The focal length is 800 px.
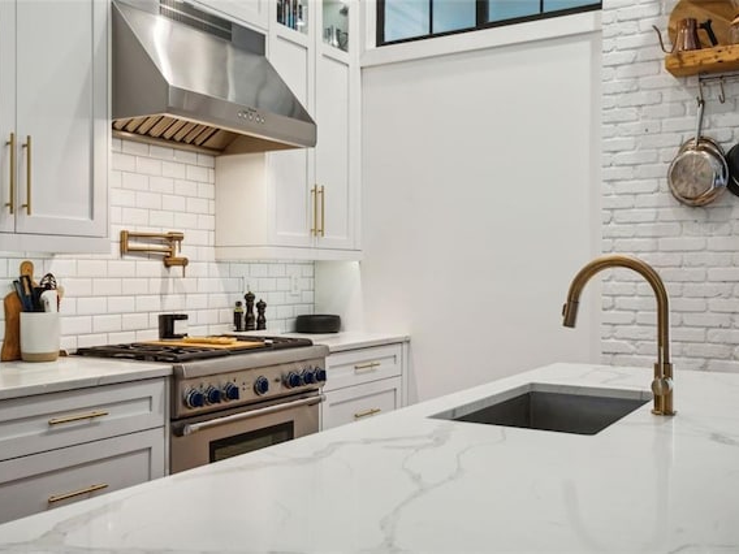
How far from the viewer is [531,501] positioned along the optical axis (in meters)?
1.20

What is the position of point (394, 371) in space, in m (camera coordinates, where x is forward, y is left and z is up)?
(4.60, -0.15, -0.54)

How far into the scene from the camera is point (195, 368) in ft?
10.00

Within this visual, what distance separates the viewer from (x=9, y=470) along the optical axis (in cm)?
247

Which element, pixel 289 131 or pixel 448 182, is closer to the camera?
pixel 289 131

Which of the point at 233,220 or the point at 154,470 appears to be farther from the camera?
the point at 233,220

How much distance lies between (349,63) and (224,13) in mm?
1107

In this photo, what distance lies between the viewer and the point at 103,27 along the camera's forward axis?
3.21m

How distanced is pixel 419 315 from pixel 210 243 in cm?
128

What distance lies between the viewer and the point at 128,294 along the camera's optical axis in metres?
3.76

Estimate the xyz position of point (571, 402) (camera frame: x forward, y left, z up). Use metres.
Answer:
(2.42, -0.61, -0.38)

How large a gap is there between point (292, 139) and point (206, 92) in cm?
57

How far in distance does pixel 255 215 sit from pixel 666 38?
222 centimetres

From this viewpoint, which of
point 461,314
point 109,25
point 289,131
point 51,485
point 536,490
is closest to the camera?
point 536,490

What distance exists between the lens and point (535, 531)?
1063 millimetres

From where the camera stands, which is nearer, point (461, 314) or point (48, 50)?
point (48, 50)

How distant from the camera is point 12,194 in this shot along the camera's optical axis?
283 cm

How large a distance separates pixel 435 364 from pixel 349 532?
3.59 meters

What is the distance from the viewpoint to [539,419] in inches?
96.7

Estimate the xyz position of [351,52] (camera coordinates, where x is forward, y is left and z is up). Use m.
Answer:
(4.79, 0.10, 1.34)

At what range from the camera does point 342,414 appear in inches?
162

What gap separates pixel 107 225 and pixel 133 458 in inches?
36.3

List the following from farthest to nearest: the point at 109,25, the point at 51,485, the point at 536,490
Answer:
the point at 109,25 > the point at 51,485 > the point at 536,490
